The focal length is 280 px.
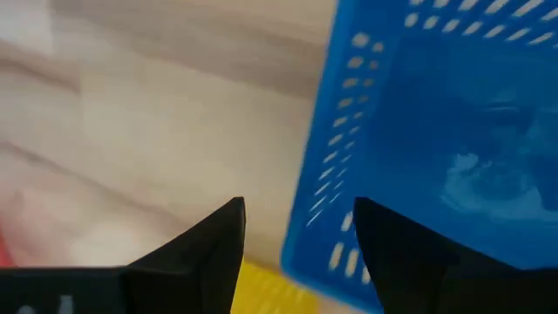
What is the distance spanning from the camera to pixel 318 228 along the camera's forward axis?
129mm

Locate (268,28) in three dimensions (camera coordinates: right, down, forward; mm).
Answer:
(-4, -69, 149)

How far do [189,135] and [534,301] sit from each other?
180 mm

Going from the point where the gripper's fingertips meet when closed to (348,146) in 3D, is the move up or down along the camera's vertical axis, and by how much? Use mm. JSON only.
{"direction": "up", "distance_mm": 24}

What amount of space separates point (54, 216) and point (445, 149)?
350 millimetres

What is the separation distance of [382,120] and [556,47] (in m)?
0.07

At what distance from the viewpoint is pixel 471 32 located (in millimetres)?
114

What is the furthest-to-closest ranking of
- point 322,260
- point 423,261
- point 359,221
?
point 322,260
point 359,221
point 423,261

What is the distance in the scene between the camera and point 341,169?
0.14m

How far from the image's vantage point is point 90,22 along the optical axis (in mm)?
196

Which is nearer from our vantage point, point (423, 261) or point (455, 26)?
point (423, 261)

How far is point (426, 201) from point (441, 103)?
4.8 cm

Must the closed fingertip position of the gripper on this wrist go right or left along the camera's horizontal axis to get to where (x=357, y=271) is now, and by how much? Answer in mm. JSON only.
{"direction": "right", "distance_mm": 24}

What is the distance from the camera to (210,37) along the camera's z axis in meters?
0.16

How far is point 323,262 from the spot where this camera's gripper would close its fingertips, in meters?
0.03

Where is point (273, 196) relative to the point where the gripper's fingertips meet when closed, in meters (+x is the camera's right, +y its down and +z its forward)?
(-0.012, 0.005, 0.068)

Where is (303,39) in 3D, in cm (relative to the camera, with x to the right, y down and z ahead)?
(1.4, -6.0, 14.3)

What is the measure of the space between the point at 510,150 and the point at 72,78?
284 mm

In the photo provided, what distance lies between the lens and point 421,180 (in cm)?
13.9

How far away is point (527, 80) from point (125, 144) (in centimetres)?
24.0

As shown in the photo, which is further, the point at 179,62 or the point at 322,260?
the point at 179,62

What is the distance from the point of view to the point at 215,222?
0.08 metres

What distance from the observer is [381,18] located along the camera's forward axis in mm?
101

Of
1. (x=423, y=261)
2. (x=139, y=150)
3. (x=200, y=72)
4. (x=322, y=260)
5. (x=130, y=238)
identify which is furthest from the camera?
(x=130, y=238)

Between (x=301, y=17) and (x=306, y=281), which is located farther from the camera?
(x=301, y=17)

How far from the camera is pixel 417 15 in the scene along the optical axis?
0.12m

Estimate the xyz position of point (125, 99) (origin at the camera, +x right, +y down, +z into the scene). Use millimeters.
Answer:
(-109, -42, 203)
